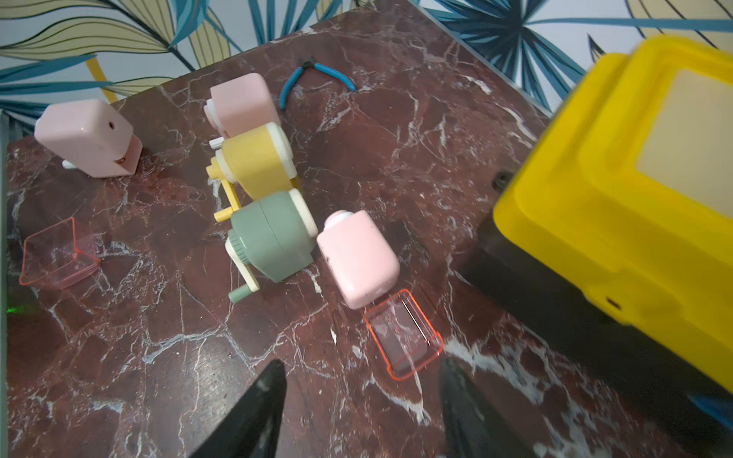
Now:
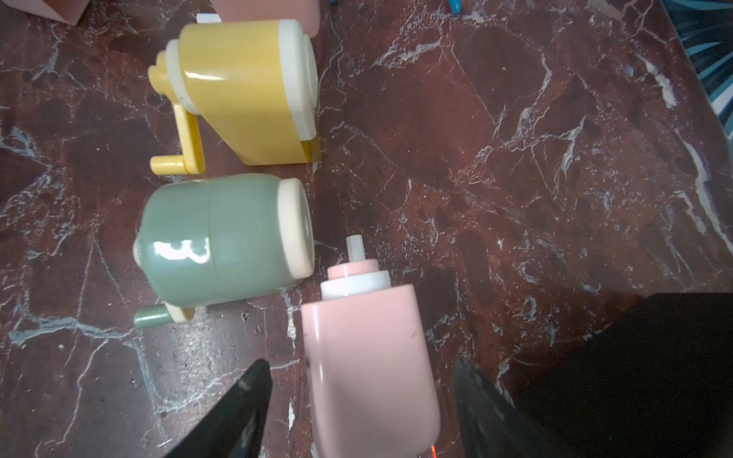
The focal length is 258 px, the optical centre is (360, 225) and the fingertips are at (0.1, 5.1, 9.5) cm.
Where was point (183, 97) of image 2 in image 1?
[228, 174]
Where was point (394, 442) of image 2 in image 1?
[377, 277]
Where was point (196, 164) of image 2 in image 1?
[239, 208]
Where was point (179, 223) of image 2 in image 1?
[251, 222]
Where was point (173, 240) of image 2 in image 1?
[251, 231]
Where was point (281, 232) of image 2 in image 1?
[299, 212]
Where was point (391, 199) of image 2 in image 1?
[351, 196]
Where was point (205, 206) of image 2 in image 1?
[260, 210]
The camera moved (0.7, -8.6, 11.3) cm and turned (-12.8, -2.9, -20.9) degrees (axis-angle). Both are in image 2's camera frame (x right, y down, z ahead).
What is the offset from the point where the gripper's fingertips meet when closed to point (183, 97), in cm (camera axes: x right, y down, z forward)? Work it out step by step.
Match in image 1: (228, 174)
Lens distortion: small
With the camera's turn undone = (228, 174) rotated by (12.8, 2.9, 20.9) degrees = (272, 67)
Parallax in x = 272 - 183 = 89 px
Pixels from centre = 272 - 360 = -88 px
Depth = (focal length * move right - pixels from centre * move ahead) / parallax = (258 * 0.7 - (-88) * 11.3) / 89 = (180.6 - (-994.4)) / 89 = 1175 / 89 = 13.2 cm
Right of the camera ~ -9.0 cm
Down from the camera ~ -6.1 cm
Offset = (right, down, depth) - fingertips = (-9.0, -6.1, 13.2) - (0.1, 5.1, 9.5) = (-9.1, -11.2, 3.7) cm
Between the fingers? no
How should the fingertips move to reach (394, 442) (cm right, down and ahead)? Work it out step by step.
Match in image 1: (377, 277)
Lens distortion: small
With the camera's turn undone = (377, 277) rotated by (12.8, 2.9, 20.9) degrees = (380, 225)
Parallax in y = 225 - 442 = -217 px
Pixels from centre = 225 - 225 = 0 px
Depth = (focal length * move down - pixels from centre * move ahead) / parallax = (258 * (-8.6) - 0 * 11.3) / (-217) = (-2218.8 - 0) / (-217) = -2218.8 / (-217) = 10.2 cm
Right of the camera ~ 1.3 cm
Down from the camera ~ 8.0 cm
Offset = (right, down, depth) - fingertips = (1.3, 8.0, 10.2) - (0.1, 5.1, 9.5) = (1.2, 2.9, 0.7) cm
Between the fingers? no
